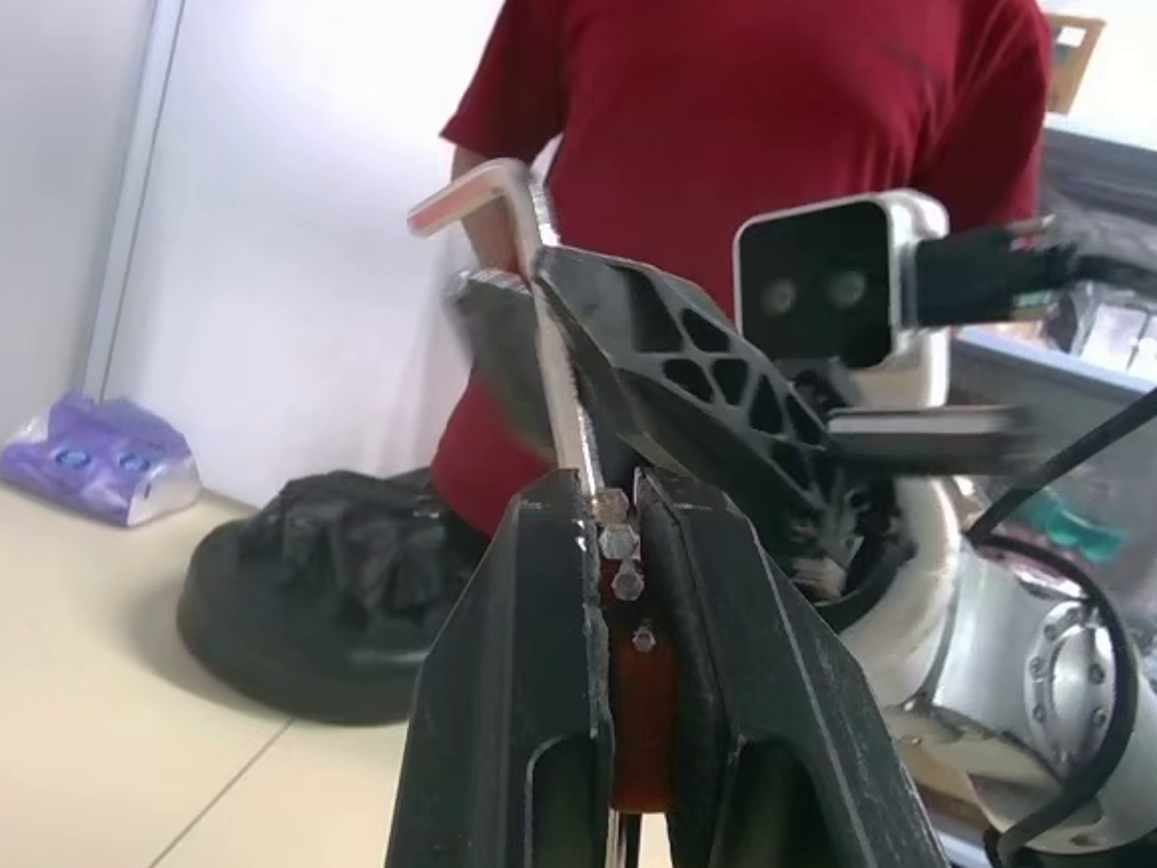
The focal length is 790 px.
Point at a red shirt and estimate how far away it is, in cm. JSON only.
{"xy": [755, 110], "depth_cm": 57.3}
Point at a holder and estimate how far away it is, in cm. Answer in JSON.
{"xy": [641, 695], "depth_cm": 7.1}
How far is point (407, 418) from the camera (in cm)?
102.0
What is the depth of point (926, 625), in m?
0.169
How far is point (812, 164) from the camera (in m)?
0.577
